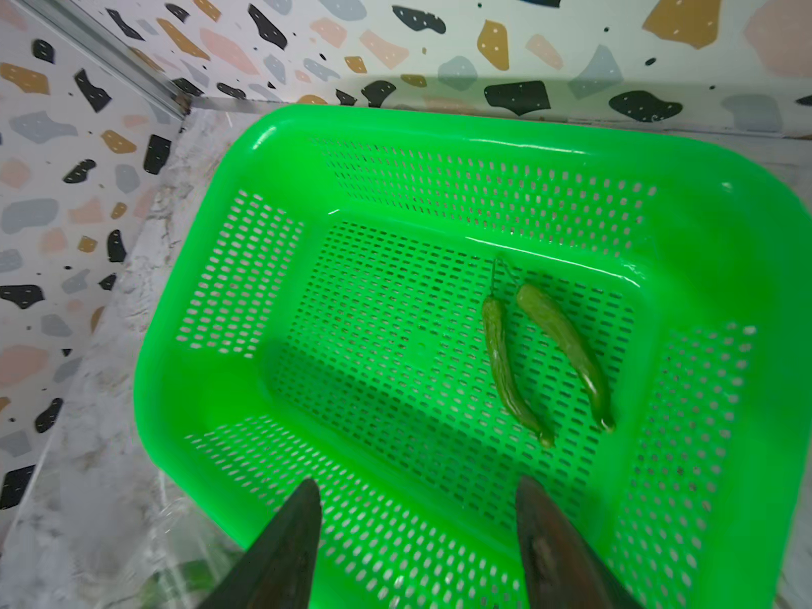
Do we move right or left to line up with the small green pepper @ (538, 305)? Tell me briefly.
That's right.
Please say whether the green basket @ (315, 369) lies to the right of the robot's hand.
Nope
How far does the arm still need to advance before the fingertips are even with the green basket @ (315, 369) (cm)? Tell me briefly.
Approx. 19.4cm.
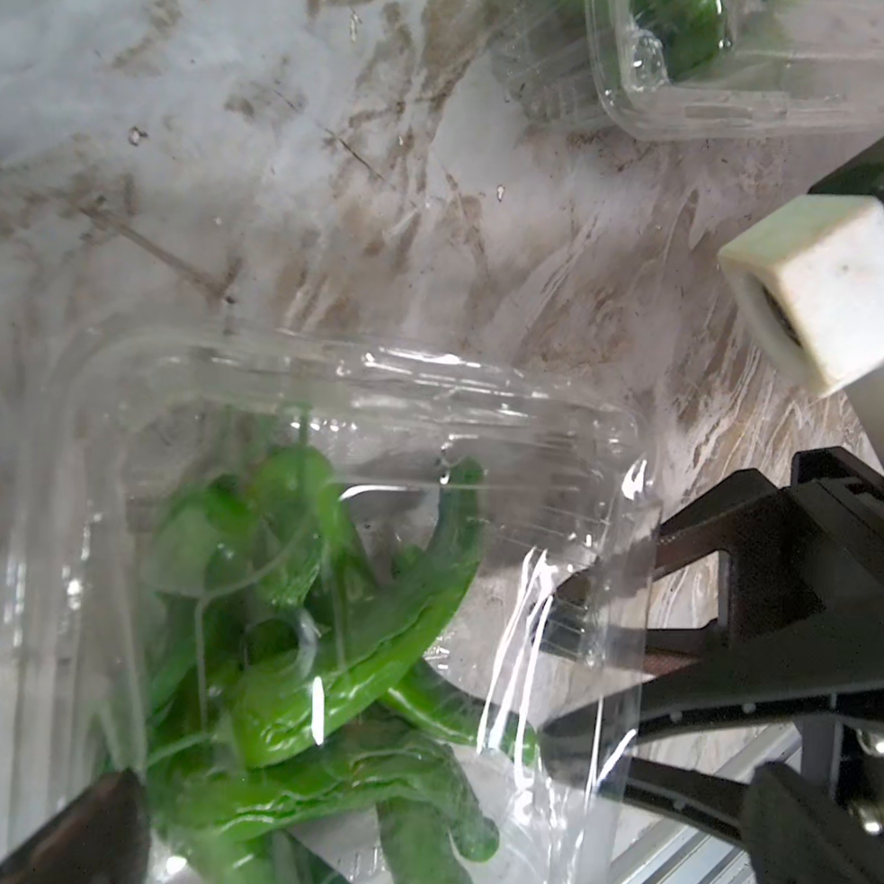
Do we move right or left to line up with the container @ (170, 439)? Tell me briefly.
That's left.
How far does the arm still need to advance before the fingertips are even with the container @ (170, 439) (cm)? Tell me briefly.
Approx. 7.1cm.
